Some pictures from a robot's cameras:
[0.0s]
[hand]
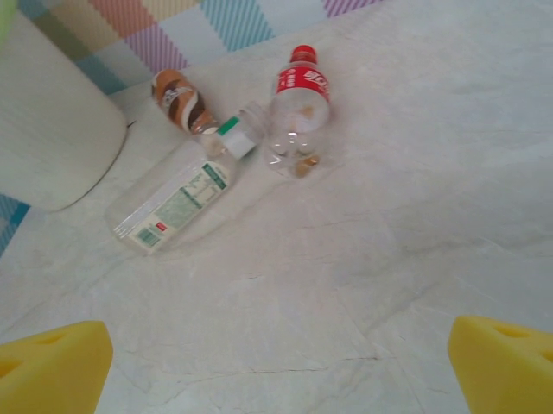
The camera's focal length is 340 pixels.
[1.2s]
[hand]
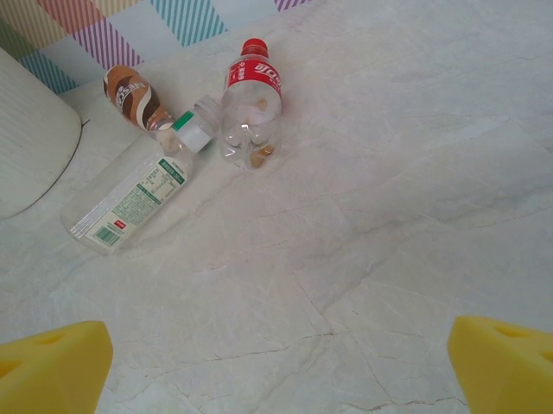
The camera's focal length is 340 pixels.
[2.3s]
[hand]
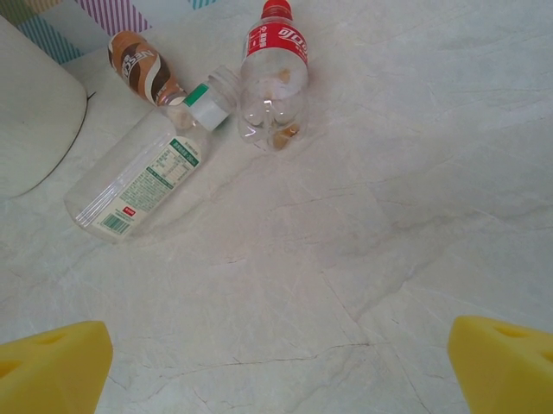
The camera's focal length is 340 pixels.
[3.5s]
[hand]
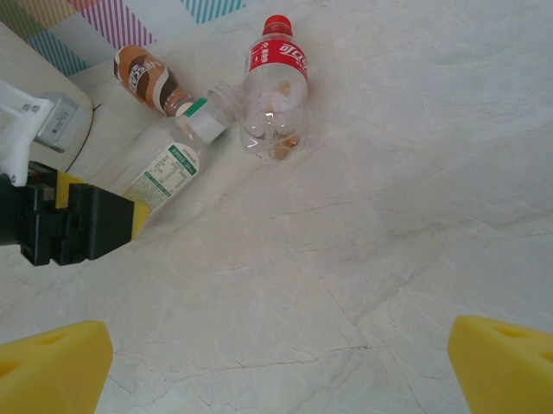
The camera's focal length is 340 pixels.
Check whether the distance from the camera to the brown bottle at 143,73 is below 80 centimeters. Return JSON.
{"answer": true}
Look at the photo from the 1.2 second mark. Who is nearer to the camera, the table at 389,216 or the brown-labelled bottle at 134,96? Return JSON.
{"answer": "table"}
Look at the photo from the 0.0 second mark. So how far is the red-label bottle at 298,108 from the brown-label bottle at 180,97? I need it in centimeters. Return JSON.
{"answer_cm": 19.4}
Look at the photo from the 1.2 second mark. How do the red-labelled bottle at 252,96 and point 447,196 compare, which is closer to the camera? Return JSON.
{"answer": "point 447,196"}
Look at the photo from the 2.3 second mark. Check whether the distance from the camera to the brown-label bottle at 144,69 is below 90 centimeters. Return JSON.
{"answer": true}
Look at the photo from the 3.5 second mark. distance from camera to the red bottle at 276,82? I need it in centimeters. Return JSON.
{"answer_cm": 29.3}
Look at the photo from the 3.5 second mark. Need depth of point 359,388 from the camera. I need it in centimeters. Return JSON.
{"answer_cm": 21.9}
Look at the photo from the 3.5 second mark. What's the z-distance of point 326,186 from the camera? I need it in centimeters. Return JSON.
{"answer_cm": 29.3}
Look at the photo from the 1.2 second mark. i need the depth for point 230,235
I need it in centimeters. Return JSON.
{"answer_cm": 32.9}
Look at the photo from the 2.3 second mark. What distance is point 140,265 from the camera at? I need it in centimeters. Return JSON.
{"answer_cm": 33.8}
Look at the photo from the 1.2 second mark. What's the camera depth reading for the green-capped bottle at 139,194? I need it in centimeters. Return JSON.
{"answer_cm": 34.4}
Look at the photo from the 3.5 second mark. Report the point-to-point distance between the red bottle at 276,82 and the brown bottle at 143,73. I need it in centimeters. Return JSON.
{"answer_cm": 19.8}
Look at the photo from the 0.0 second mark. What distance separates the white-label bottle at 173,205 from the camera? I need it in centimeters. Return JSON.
{"answer_cm": 34.4}
